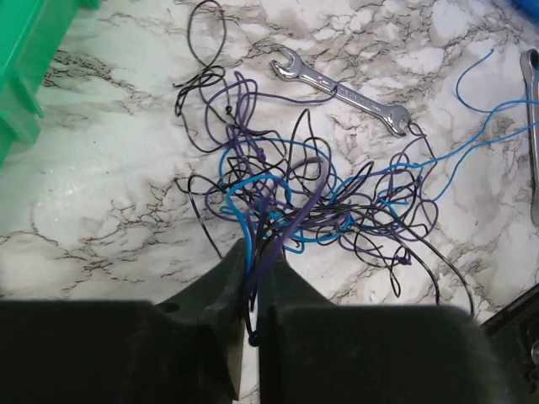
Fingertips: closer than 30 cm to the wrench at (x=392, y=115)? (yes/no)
Yes.
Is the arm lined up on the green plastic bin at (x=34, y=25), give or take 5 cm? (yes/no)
No.
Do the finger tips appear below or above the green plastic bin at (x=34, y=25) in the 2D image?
Below.
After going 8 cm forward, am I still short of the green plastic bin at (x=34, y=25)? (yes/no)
No.
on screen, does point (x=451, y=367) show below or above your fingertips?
Below.
